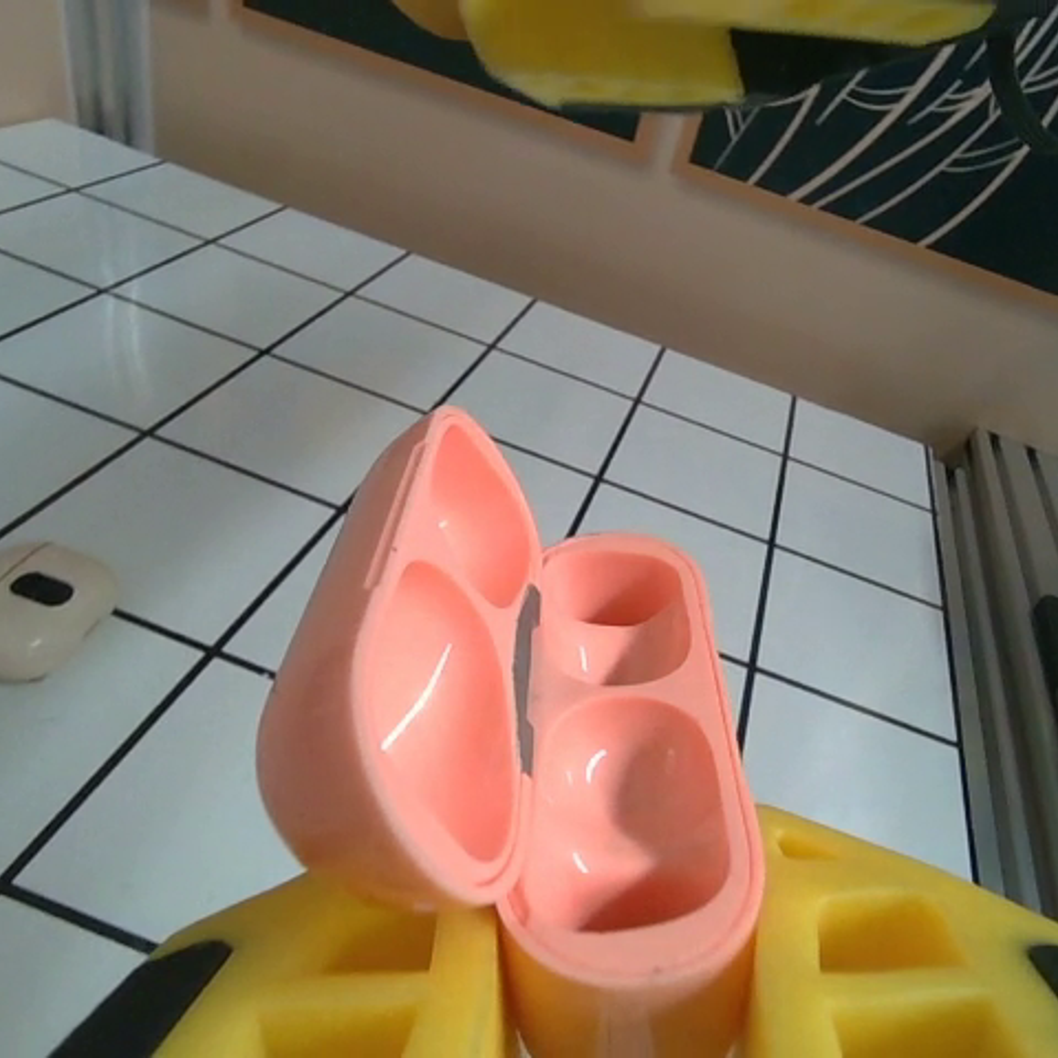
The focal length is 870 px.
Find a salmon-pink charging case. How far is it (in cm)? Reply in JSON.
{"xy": [567, 792], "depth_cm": 7.6}
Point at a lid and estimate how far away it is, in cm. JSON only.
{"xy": [391, 765], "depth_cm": 5.6}
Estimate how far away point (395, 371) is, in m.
0.506
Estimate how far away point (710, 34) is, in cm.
17.4
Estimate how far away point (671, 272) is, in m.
0.664
